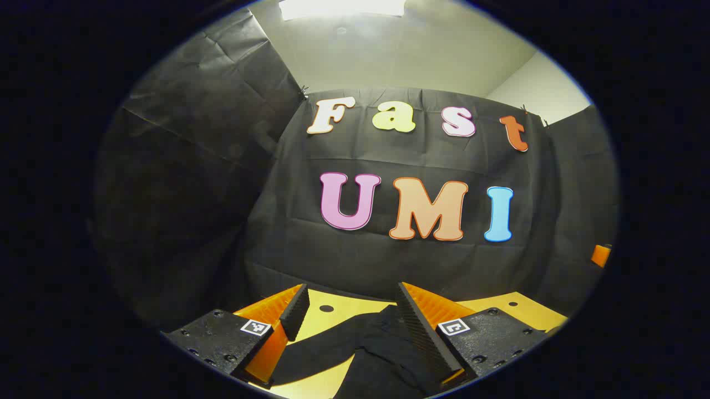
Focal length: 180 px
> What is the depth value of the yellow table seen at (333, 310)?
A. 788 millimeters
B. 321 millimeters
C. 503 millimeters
C.
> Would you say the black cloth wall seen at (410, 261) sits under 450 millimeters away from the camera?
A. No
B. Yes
A.
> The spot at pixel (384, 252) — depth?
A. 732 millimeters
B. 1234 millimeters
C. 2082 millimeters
A.
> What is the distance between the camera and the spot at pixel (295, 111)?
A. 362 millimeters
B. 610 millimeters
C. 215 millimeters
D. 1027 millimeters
D.
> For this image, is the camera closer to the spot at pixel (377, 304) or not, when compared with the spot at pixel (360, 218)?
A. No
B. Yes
B.
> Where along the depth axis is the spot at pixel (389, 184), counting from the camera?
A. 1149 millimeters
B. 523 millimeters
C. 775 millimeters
C.
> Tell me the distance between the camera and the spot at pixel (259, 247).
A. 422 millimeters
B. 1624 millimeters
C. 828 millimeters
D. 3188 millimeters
C.
